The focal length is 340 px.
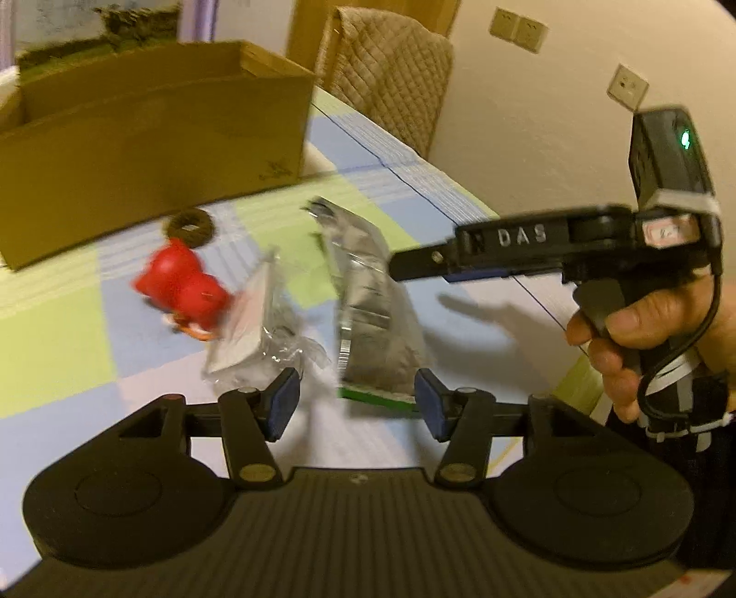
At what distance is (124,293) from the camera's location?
0.225 meters

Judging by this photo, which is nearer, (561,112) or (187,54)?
(187,54)

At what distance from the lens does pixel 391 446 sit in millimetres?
198

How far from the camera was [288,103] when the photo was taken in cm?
28.1

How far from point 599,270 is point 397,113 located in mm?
881

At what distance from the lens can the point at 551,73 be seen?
0.630m

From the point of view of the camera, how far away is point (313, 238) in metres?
0.316

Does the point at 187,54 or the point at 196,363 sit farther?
the point at 187,54

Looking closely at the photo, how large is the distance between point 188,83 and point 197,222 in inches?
4.99

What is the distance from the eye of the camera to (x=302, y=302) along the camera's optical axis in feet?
0.858

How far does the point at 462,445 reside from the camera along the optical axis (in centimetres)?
7.0

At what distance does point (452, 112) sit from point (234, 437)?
1.081 m

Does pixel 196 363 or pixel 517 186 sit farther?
pixel 517 186

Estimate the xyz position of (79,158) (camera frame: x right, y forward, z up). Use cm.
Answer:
(-21.9, 18.7, 10.5)

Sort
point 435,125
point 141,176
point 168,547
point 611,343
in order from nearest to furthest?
point 168,547
point 611,343
point 141,176
point 435,125

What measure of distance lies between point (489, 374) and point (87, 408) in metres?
0.294

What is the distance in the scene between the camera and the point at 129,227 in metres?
0.271

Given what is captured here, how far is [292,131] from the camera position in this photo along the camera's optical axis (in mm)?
309

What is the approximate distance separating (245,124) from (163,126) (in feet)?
0.252

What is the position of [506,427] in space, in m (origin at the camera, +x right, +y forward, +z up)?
(0.044, 0.089, -0.040)

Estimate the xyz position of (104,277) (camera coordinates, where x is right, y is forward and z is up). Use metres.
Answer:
(-0.212, 0.229, 0.012)

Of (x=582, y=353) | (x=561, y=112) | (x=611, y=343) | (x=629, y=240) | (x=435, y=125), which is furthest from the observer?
(x=435, y=125)

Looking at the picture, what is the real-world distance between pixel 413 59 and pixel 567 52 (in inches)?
16.42
